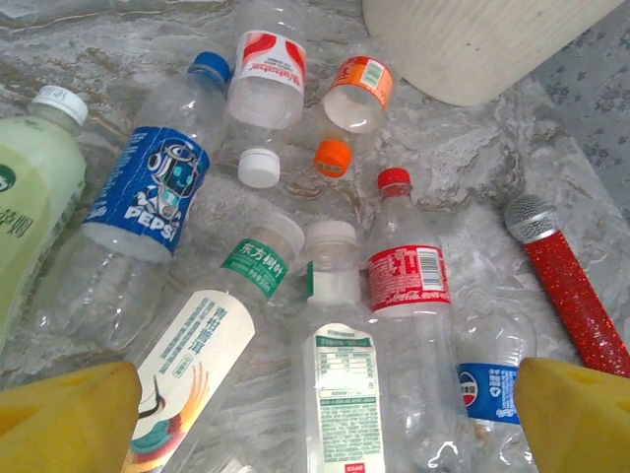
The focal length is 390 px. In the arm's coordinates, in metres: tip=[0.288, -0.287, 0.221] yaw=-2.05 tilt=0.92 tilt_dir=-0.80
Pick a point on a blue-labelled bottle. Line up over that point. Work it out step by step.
Blue-labelled bottle: at (96, 296)
Spot straight below the gripper: (227, 394)
Offset right in the image ≈ -0.077 m
Offset up in the image ≈ 0.051 m
Image right, in the arm's axes = (cos(yaw), sin(yaw)) = (cos(-2.05), sin(-2.05)) = (-0.461, -0.887)
Image up, in the arm's axes = (-sin(yaw), cos(yaw)) = (0.887, -0.461)
Move = offset right × image right + offset up × image up = -0.077 × (-0.461, -0.887) + 0.051 × (0.887, -0.461) = (0.081, 0.045) m
Target = tip + move = (0.288, -0.287) + (0.081, 0.045) = (0.369, -0.242) m
Length of the move = √(0.081² + 0.045²) = 0.093 m
Lined up before moving (within 0.02 m)? 0.093 ≥ 0.02, so no
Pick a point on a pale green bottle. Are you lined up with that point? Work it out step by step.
Pale green bottle: at (42, 163)
Spot straight below the gripper: (227, 394)
Offset right in the image ≈ -0.119 m
Offset up in the image ≈ 0.123 m
Image right, in the arm's axes = (cos(yaw), sin(yaw)) = (cos(-2.05), sin(-2.05)) = (-0.461, -0.887)
Image up, in the arm's axes = (-sin(yaw), cos(yaw)) = (0.887, -0.461)
Move = offset right × image right + offset up × image up = -0.119 × (-0.461, -0.887) + 0.123 × (0.887, -0.461) = (0.164, 0.049) m
Target = tip + move = (0.288, -0.287) + (0.164, 0.049) = (0.452, -0.238) m
Length of the move = √(0.164² + 0.049²) = 0.171 m
Lined up (within 0.02 m)? 0.171 ≥ 0.02, so no
